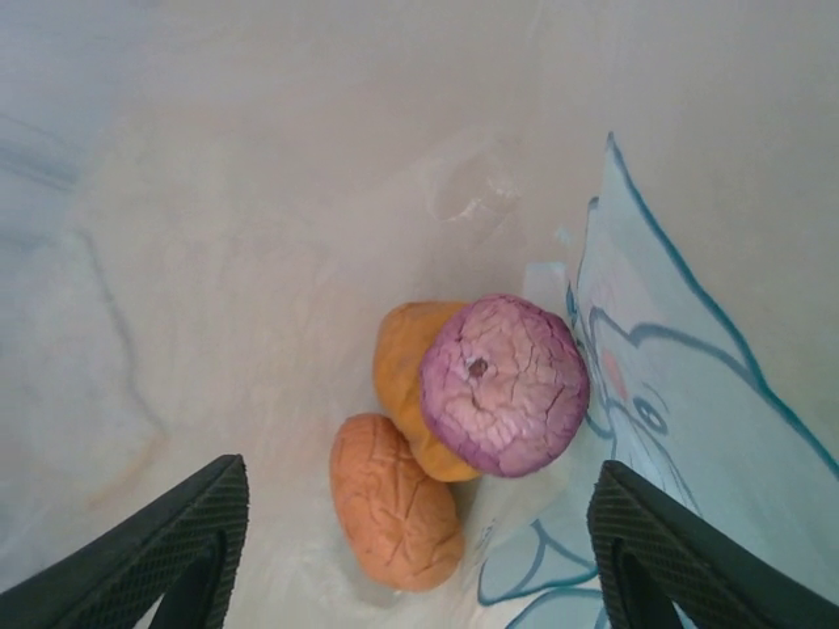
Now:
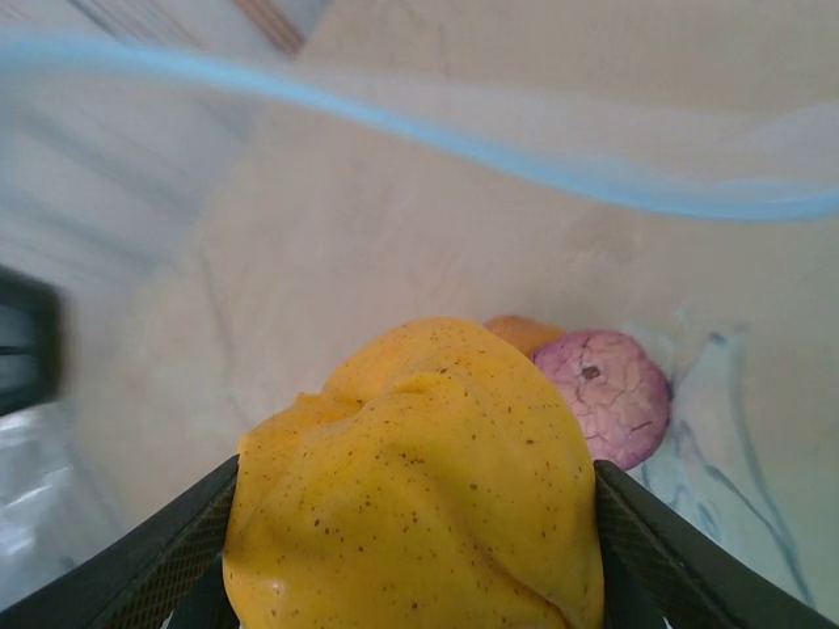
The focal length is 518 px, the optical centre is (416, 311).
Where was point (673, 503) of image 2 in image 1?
hidden
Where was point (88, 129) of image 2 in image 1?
out of view
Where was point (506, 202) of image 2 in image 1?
[423, 150]
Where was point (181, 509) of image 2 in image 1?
on the gripper
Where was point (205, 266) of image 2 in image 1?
[91, 244]
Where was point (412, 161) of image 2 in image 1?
[312, 106]
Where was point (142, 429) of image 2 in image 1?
[46, 437]
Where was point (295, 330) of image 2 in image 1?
[202, 314]
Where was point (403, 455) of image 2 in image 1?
moved
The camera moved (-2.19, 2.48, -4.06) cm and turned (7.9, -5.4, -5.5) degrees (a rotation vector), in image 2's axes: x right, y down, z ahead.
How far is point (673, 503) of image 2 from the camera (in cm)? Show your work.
In image 1: hidden, so can't triangulate
Depth ≈ 26.1 cm
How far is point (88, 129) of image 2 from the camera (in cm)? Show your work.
In image 1: out of view, so can't triangulate
Depth ≈ 48.2 cm
